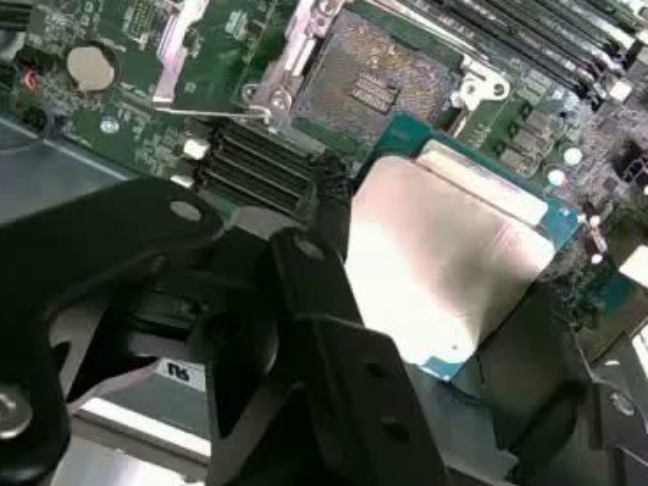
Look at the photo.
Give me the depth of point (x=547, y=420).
Approx. 119 mm.

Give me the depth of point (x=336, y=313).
Approx. 95 mm.

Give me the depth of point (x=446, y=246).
Approx. 147 mm.

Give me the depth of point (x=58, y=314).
Approx. 78 mm.

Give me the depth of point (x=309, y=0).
Approx. 291 mm.

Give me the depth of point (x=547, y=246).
Approx. 145 mm.

